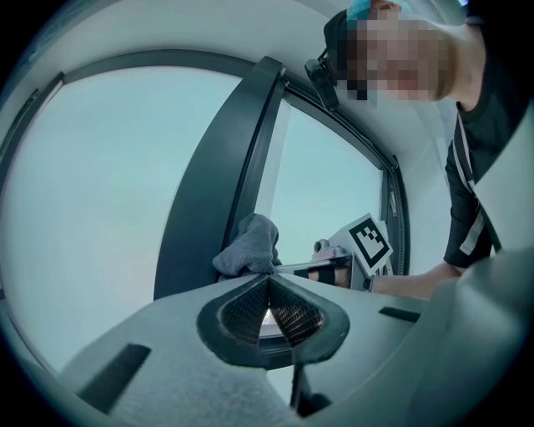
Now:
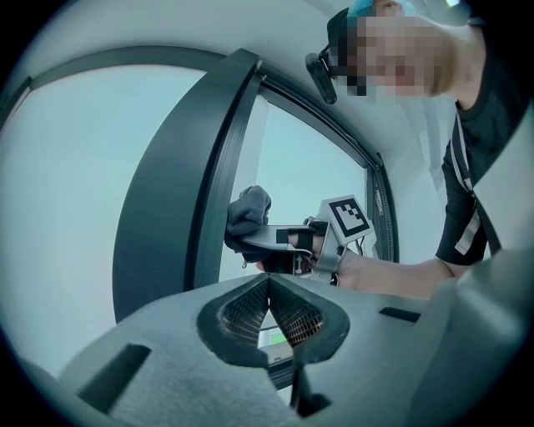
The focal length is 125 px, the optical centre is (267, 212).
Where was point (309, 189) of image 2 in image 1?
[325, 186]
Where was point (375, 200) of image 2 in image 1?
[389, 201]
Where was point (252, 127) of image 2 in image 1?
[276, 128]
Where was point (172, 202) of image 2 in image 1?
[220, 180]
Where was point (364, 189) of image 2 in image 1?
[379, 190]
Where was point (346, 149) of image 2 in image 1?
[363, 151]
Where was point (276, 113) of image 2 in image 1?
[298, 116]
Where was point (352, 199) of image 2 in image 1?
moved
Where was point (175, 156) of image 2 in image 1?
[223, 147]
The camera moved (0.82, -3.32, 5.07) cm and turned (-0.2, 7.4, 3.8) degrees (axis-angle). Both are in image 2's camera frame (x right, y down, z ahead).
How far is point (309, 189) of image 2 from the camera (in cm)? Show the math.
Same point in image 1: (325, 186)
Lens distortion: small
Corrected for the turn = (325, 186) rotated by (0.2, -7.4, -3.8) degrees = (305, 184)
Disparity in y = 184 - 189 = -5 px, too small to triangulate
Estimated depth ≈ 45.5 cm
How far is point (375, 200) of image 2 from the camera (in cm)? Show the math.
Same point in image 1: (389, 201)
Lens distortion: too large to triangulate
Estimated depth ≈ 62.3 cm
